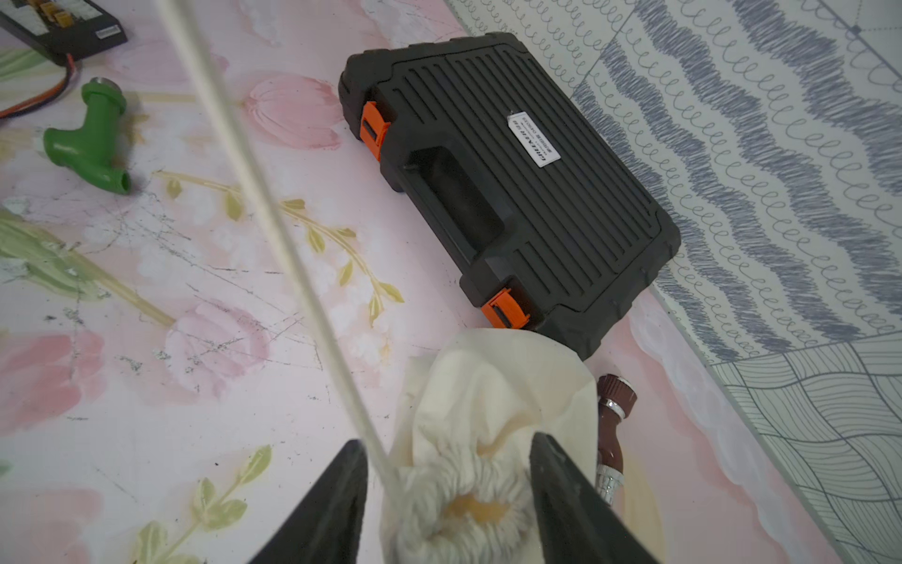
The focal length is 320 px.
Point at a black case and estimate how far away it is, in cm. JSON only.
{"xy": [562, 231], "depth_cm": 32.2}
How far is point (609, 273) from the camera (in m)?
0.323
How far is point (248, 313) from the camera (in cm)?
26.8
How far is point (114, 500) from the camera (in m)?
0.201
